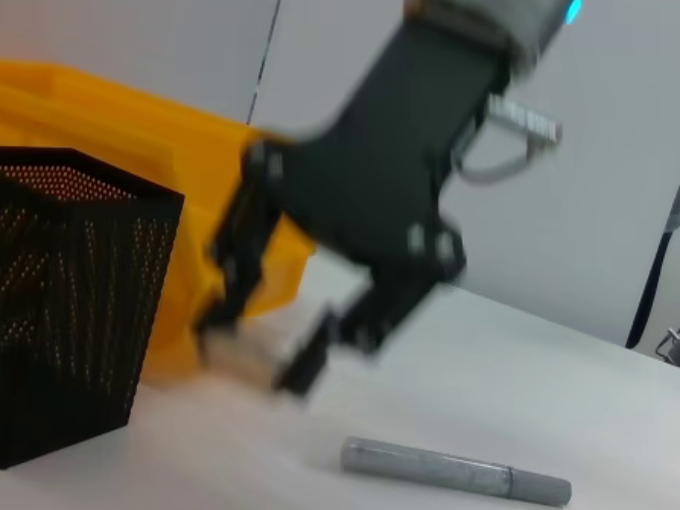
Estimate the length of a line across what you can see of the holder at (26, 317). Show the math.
Actual span: about 14.3 cm
Edge pixels: (1, 467), (66, 149)
Span in the image = sqrt((66 - 1)^2 + (467 - 149)^2) = 325 px
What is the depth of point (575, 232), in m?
0.831
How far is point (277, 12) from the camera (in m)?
0.888
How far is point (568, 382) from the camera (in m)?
0.649
